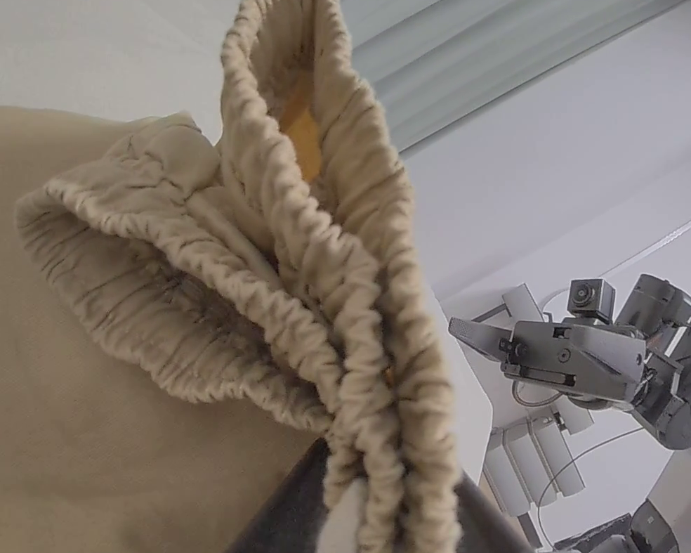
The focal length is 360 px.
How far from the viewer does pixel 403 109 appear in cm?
178.7

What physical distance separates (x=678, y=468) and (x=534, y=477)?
7.237 feet

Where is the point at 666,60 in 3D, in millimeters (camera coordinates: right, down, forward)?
(1972, -1302, 1510)

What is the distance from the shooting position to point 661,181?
6.690ft

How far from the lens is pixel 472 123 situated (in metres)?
2.01

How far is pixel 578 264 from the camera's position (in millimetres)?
2275

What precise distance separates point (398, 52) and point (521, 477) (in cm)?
256.0

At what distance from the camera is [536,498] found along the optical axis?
2.01m

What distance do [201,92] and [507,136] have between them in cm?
201.3

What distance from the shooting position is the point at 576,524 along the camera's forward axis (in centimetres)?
209.7

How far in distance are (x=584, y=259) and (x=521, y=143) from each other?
1.00 metres

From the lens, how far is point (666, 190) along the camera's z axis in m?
2.03

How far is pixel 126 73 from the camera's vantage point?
27.6 centimetres

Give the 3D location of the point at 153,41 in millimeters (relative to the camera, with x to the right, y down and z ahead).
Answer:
(-221, -260, 337)

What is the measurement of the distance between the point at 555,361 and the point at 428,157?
204.8cm

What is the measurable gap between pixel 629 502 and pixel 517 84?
3.00 m

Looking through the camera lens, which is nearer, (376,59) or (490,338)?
(490,338)

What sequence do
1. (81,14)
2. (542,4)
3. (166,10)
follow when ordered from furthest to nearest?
(542,4) → (166,10) → (81,14)

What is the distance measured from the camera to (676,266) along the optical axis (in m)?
2.01

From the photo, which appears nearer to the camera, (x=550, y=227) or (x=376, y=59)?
(x=376, y=59)

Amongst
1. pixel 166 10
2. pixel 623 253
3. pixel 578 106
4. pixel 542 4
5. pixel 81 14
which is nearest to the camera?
pixel 81 14

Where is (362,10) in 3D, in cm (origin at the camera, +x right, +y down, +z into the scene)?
(5.2, -99.5, 116.2)

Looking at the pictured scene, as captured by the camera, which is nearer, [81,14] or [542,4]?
[81,14]
